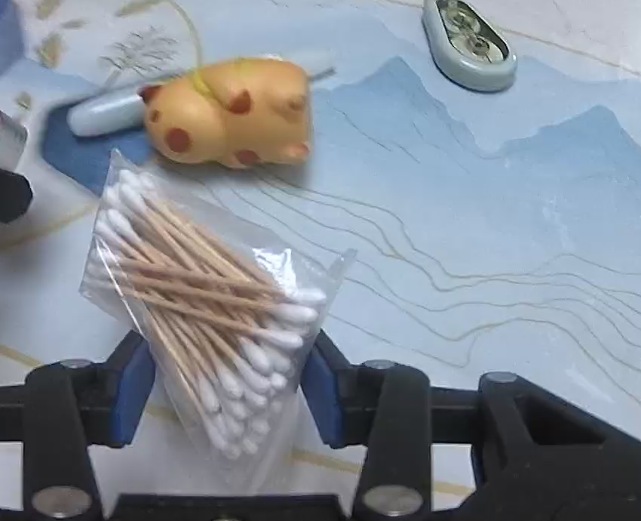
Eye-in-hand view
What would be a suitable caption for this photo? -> A robot gripper reaches around a clear bag of cotton swabs on a patterned tablecloth.
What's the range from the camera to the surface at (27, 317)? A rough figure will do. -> ~207 millimetres
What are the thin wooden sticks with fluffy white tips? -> They are cotton swabs.
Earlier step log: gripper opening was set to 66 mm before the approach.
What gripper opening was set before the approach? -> 66 mm
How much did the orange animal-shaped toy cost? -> The photo can't tell us what the toy cost.
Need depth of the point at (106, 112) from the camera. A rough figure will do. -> ~250 millimetres
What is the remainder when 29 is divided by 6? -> The remainder is 5
